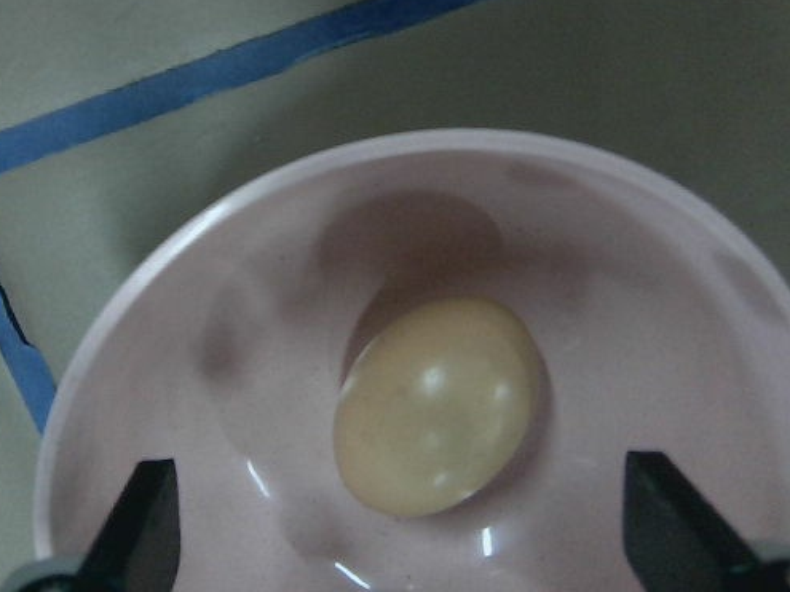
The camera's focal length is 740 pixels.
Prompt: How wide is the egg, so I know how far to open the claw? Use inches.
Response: 2.3 inches

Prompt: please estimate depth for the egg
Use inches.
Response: 6.7 inches

